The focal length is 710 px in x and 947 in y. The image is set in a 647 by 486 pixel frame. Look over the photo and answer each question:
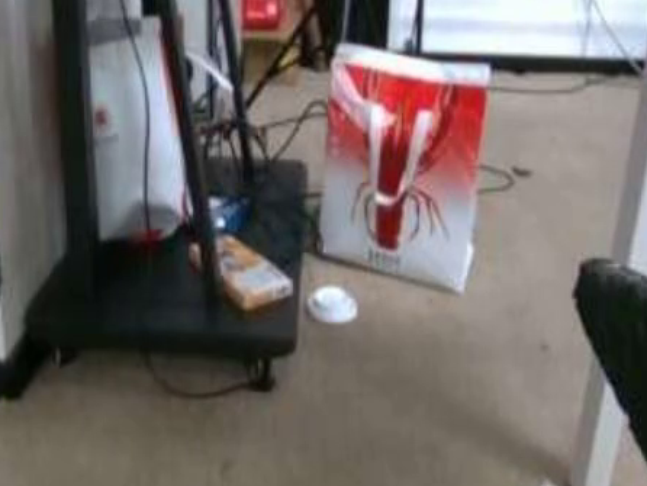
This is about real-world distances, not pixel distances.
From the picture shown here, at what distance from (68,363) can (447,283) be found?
705mm

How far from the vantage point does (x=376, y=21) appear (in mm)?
2889

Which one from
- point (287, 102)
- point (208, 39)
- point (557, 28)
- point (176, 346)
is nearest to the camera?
point (176, 346)

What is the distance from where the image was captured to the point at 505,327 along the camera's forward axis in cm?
127.5

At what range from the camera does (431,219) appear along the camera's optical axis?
133.9 centimetres

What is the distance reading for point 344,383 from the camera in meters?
1.094

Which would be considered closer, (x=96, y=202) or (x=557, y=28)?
(x=96, y=202)

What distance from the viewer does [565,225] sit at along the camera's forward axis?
5.482 ft

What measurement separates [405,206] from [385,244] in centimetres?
7.0

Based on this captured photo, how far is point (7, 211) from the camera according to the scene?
96.1 centimetres

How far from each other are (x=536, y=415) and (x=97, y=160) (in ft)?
2.373

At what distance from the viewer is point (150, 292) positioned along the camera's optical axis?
110.9 cm

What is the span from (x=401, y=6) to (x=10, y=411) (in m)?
2.234

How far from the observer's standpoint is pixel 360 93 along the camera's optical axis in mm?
1337

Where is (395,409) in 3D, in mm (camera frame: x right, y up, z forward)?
(99, -183, 1052)

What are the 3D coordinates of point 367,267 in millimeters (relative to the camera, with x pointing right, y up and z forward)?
(79, -37, 1402)

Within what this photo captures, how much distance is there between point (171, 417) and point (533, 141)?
150.3cm

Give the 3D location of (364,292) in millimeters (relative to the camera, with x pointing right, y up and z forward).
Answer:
(69, -70, 1331)

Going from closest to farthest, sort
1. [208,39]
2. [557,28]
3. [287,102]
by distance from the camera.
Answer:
[208,39] < [287,102] < [557,28]

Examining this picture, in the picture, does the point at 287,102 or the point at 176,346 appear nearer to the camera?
the point at 176,346

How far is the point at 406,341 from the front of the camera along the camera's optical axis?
1211 millimetres

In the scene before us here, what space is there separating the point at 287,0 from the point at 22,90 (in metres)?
1.827

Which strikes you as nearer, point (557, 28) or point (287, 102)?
point (287, 102)
